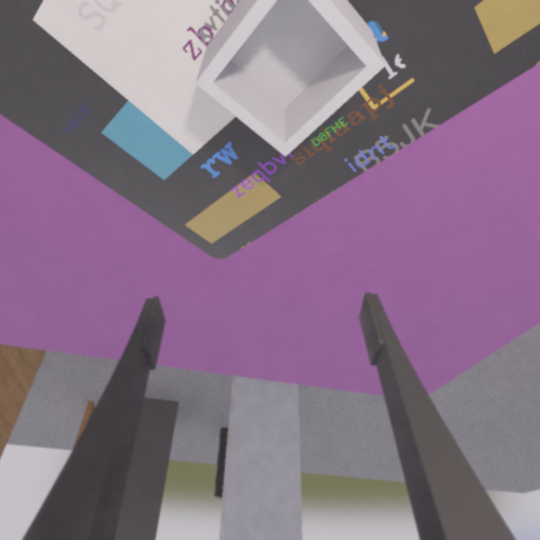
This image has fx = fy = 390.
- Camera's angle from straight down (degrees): 51 degrees
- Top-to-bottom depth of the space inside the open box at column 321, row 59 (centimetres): 5.1 centimeters
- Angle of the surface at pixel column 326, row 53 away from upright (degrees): 90 degrees
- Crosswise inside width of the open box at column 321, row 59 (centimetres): 6.8 centimeters
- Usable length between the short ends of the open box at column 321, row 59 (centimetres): 7.5 centimeters
